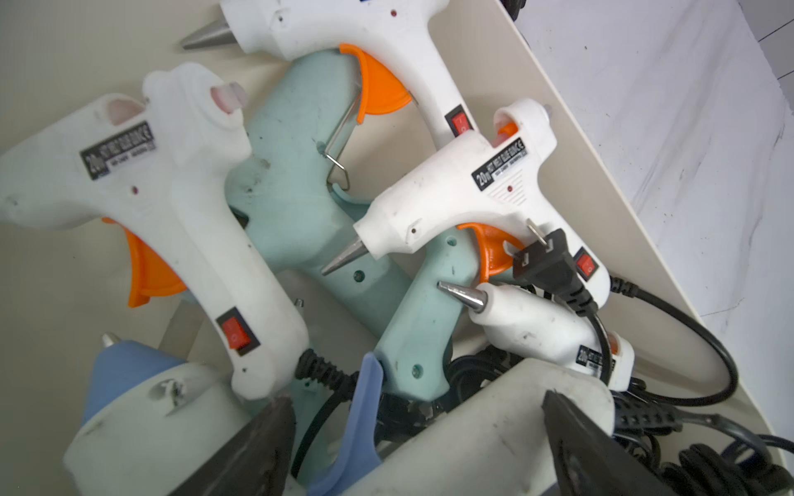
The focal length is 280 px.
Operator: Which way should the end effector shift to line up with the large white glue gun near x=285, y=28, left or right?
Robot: left
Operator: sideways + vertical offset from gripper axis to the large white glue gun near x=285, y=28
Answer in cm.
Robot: left 5.0 centimetres, up 11.2 centimetres
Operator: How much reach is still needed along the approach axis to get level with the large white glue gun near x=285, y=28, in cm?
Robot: 7.6 centimetres
